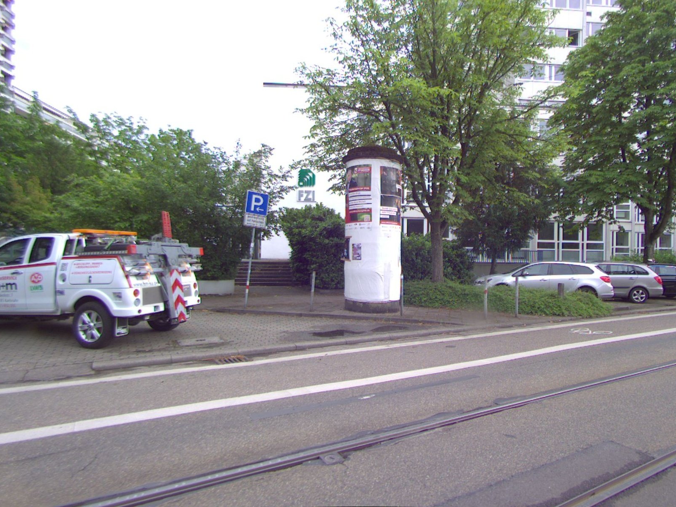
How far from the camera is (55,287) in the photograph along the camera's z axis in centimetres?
717

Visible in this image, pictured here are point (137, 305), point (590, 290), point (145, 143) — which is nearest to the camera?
point (137, 305)

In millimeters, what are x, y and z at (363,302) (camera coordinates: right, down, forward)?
(675, 1231, 10780)

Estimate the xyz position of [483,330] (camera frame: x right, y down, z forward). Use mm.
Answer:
(3114, 1580, 8667)

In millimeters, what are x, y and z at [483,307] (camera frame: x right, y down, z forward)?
(3692, 1318, 10334)

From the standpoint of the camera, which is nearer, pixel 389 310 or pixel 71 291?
pixel 71 291

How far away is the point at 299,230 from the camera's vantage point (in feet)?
53.2

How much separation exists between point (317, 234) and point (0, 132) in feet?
115

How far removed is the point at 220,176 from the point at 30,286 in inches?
263

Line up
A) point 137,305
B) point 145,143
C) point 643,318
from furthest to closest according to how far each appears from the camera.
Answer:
1. point 145,143
2. point 643,318
3. point 137,305

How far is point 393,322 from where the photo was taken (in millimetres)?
10576

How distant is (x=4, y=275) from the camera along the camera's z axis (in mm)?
7571

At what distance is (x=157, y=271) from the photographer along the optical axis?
7606 millimetres

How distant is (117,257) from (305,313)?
4677 millimetres

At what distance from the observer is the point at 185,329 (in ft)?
27.7

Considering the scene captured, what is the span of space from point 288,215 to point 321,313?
19.6ft

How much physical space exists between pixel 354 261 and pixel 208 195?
5051 millimetres

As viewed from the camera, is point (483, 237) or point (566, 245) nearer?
point (483, 237)

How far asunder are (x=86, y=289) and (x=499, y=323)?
8432 millimetres

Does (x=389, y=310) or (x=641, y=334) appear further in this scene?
(x=389, y=310)

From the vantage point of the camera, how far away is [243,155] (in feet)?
47.1

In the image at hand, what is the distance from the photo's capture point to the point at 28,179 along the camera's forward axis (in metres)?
28.0

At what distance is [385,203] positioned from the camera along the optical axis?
10734mm
